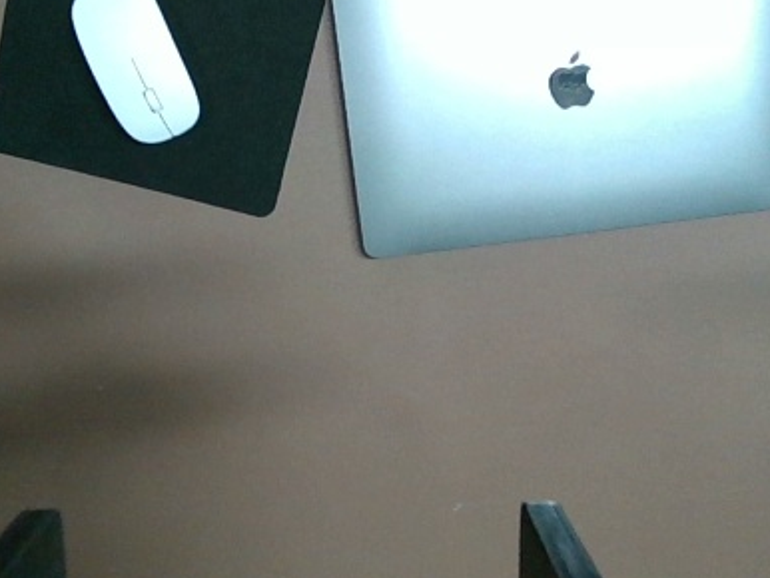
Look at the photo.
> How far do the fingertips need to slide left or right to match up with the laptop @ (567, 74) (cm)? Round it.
Should be 16 cm to the right.
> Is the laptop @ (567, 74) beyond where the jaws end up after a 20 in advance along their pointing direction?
No
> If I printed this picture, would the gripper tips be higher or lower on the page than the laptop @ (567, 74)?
The gripper tips are lower in the picture.
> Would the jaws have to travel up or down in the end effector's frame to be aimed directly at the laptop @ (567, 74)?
Go up.
